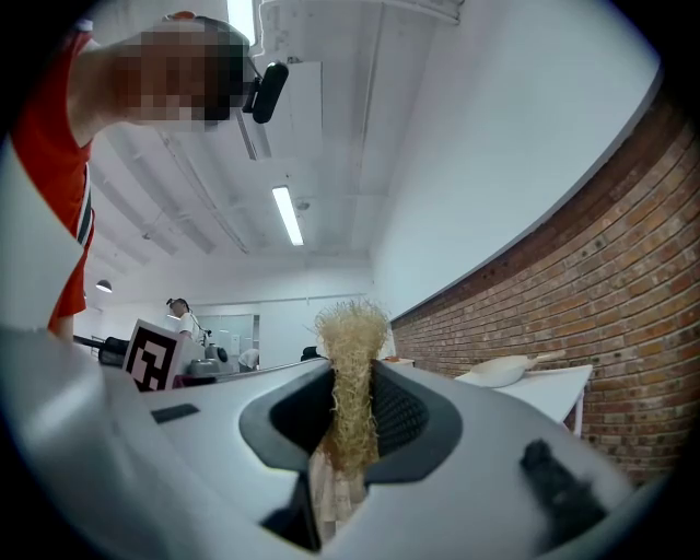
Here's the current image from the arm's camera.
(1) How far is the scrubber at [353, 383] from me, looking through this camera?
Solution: about 0.091 meters
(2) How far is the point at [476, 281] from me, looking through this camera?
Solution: about 1.091 meters
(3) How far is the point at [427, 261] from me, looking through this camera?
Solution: about 1.539 meters
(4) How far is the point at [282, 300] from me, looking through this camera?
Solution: about 3.294 meters
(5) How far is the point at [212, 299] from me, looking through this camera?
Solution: about 3.127 meters
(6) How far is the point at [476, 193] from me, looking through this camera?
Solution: about 0.842 meters
